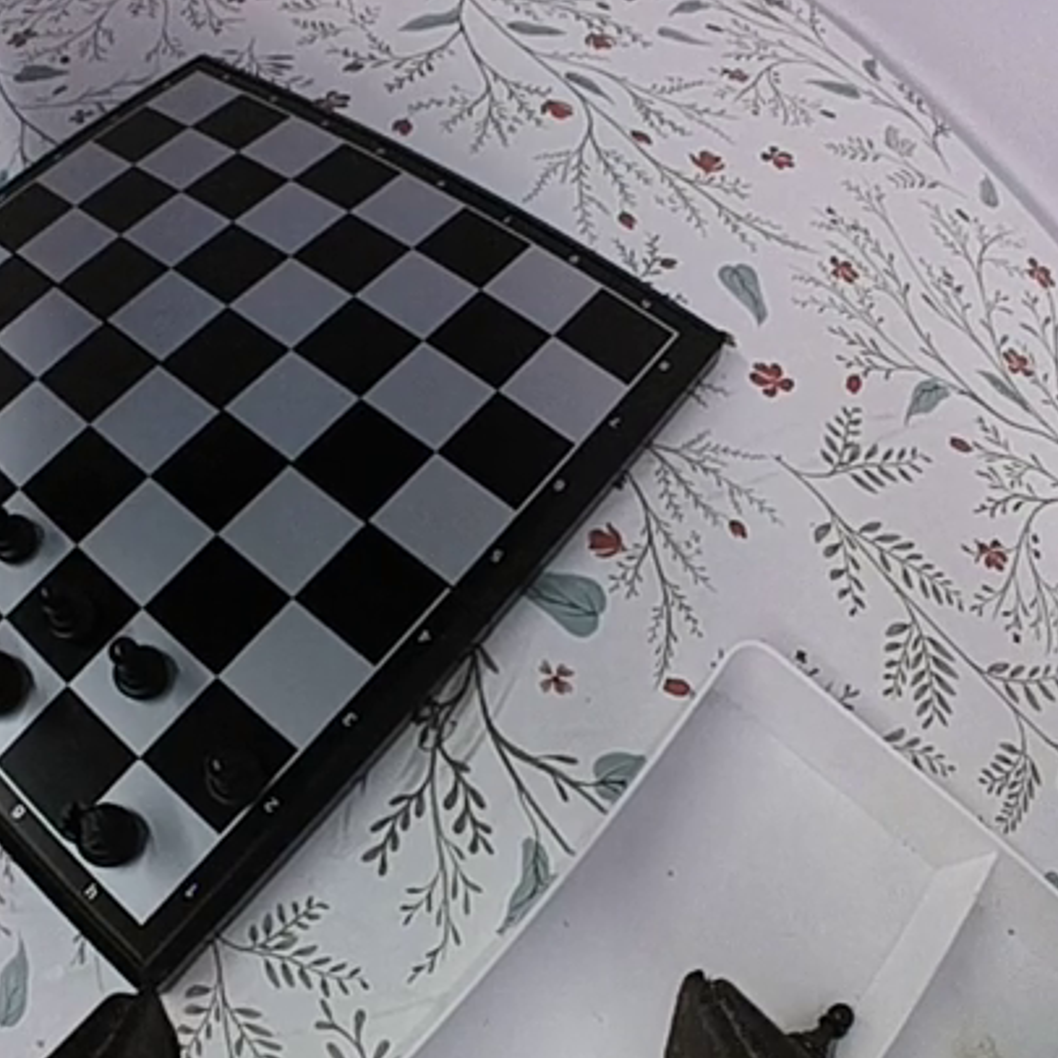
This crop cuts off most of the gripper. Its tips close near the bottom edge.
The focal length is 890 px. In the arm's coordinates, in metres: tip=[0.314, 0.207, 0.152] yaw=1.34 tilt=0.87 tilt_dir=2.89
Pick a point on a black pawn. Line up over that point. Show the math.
Black pawn: at (108, 834)
Going straight down, the gripper lands at: (405, 993)
Gap right in the image ~ -0.077 m
Gap up in the image ~ 0.040 m
Image right, in the arm's axes = (cos(yaw), sin(yaw)) = (cos(1.34), sin(1.34)) = (0.229, 0.973)
Image up, in the arm's axes = (-sin(yaw), cos(yaw)) = (-0.973, 0.229)
Move = gap right * image right + gap up * image up = -0.077 * (0.229, 0.973) + 0.040 * (-0.973, 0.229) = (-0.057, -0.066) m
Target = tip + move = (0.314, 0.207) + (-0.057, -0.066) = (0.257, 0.141) m
Distance to move = sqrt((-0.057)**2 + (-0.066)**2) = 0.087 m
Lined up to begin with (within 0.02 m)? 0.087 >= 0.02, so no
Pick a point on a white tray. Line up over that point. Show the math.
White tray: at (777, 858)
Going straight down, the gripper lands at: (405, 993)
Gap right in the image ~ 0.110 m
Gap up in the image ~ 0.031 m
Image right, in the arm's axes = (cos(yaw), sin(yaw)) = (cos(1.34), sin(1.34)) = (0.229, 0.973)
Image up, in the arm's axes = (-sin(yaw), cos(yaw)) = (-0.973, 0.229)
Move = gap right * image right + gap up * image up = 0.110 * (0.229, 0.973) + 0.031 * (-0.973, 0.229) = (-0.005, 0.114) m
Target = tip + move = (0.314, 0.207) + (-0.005, 0.114) = (0.309, 0.321) m
Distance to move = sqrt((-0.005)**2 + 0.114**2) = 0.114 m
Lined up to begin with (within 0.02 m)? 0.114 >= 0.02, so no
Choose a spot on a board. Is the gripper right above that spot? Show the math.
Board: at (301, 395)
Going straight down, the gripper lands at: (405, 993)
Gap right in the image ~ -0.030 m
Gap up in the image ~ 0.182 m
Image right, in the arm's axes = (cos(yaw), sin(yaw)) = (cos(1.34), sin(1.34)) = (0.229, 0.973)
Image up, in the arm's axes = (-sin(yaw), cos(yaw)) = (-0.973, 0.229)
Move = gap right * image right + gap up * image up = -0.030 * (0.229, 0.973) + 0.182 * (-0.973, 0.229) = (-0.184, 0.012) m
Target = tip + move = (0.314, 0.207) + (-0.184, 0.012) = (0.130, 0.219) m
Distance to move = sqrt((-0.184)**2 + 0.012**2) = 0.184 m
Lined up (within 0.02 m)? 0.184 >= 0.02, so no
